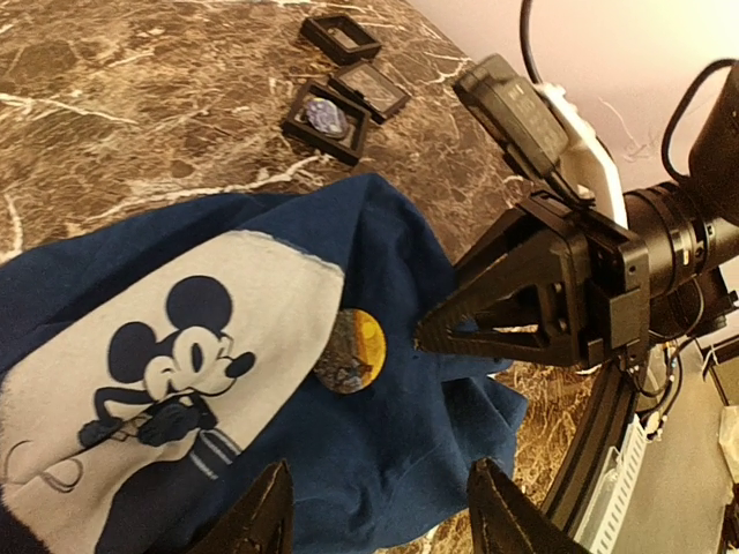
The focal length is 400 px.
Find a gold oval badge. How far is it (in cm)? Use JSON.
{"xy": [350, 362], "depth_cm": 19.0}
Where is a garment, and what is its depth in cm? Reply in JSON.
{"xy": [165, 334], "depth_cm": 14.3}
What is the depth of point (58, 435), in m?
0.114
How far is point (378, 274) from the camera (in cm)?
20.0
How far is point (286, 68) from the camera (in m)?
0.337
